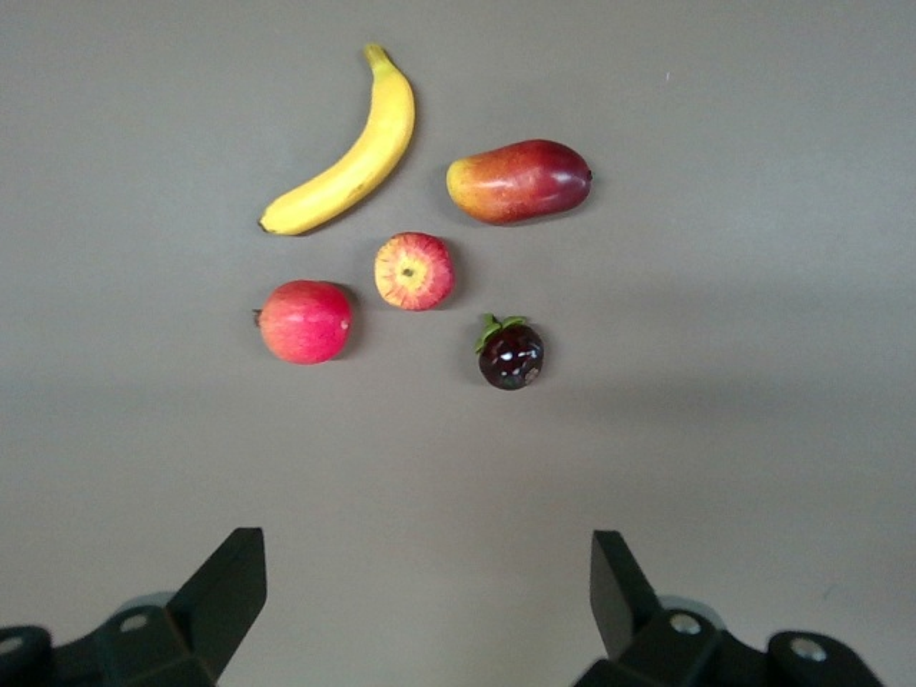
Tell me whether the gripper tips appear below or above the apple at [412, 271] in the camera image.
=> In the camera image, the gripper tips are below the apple at [412, 271].
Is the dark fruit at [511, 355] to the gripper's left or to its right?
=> Right, no doubt.
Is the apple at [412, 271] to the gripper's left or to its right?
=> Left, no doubt.
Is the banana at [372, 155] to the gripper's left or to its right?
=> Left, no doubt.
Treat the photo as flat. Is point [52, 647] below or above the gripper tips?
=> In the photo, point [52, 647] is below the gripper tips.
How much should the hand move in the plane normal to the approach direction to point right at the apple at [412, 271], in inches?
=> Go 1.2 in left and 4.0 in up.
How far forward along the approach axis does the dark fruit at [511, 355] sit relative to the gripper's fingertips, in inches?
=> About 12.7 in along the axis.
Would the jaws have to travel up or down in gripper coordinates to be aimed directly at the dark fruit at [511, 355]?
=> You'd move up.
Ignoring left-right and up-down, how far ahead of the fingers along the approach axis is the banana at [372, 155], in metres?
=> It's 0.327 m.
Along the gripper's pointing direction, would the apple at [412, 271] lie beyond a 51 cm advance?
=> No.
